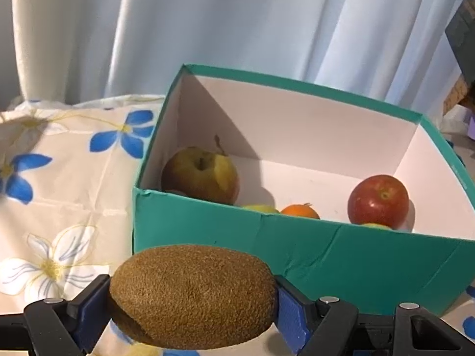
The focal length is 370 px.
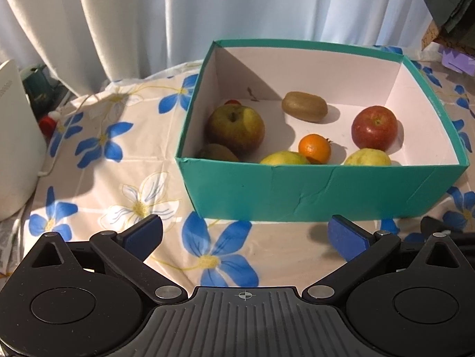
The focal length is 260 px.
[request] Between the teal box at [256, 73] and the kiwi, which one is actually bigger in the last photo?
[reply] the teal box
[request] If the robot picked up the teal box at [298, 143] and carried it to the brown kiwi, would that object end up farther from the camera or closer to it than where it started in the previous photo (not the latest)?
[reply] closer
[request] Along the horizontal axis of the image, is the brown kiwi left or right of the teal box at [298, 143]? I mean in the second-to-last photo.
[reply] left
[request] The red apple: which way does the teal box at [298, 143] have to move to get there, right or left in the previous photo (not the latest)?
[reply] right
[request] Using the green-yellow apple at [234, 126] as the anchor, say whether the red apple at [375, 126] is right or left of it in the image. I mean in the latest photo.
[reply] right
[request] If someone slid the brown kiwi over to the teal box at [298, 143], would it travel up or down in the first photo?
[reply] up
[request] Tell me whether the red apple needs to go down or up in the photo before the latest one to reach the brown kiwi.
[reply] down
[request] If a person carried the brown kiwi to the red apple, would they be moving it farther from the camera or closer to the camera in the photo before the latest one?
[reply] farther
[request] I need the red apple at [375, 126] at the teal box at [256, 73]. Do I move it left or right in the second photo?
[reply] left
